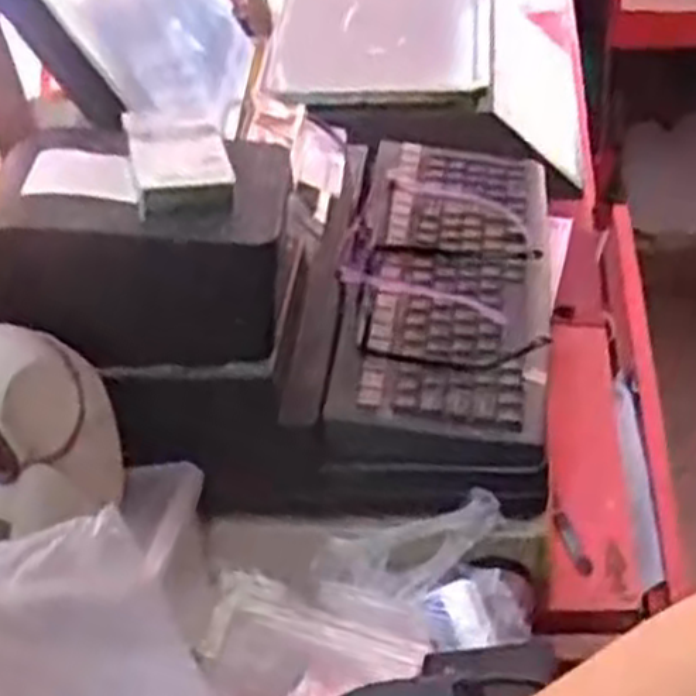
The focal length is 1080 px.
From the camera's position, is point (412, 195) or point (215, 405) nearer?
point (215, 405)

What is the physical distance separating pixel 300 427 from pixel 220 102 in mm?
335

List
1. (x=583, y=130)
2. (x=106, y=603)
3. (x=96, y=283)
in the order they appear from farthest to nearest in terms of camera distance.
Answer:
1. (x=583, y=130)
2. (x=96, y=283)
3. (x=106, y=603)

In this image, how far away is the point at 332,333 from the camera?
817 millimetres

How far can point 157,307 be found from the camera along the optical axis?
704 mm

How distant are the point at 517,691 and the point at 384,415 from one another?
0.28 m

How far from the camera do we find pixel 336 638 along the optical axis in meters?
0.74

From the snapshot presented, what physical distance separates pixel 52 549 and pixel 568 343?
69.1cm

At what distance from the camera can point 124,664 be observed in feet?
2.13

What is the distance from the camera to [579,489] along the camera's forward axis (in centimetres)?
128.9

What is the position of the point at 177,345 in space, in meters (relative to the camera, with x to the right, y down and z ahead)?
(-0.112, -0.001, 0.722)

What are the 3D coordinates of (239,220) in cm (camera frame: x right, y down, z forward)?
(-6.8, -7.9, 69.4)

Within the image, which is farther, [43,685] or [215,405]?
[215,405]

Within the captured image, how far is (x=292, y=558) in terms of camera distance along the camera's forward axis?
2.733 feet

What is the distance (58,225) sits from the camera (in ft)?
2.31

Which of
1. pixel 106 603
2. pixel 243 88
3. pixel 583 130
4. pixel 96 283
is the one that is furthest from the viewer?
pixel 583 130

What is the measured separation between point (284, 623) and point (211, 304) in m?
0.23

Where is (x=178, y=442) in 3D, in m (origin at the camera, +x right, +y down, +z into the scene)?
(-0.120, 0.068, 0.779)

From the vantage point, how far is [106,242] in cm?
67.6

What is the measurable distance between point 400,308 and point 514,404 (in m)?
0.12

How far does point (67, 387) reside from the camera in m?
0.69

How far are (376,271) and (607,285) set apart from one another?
0.43 metres
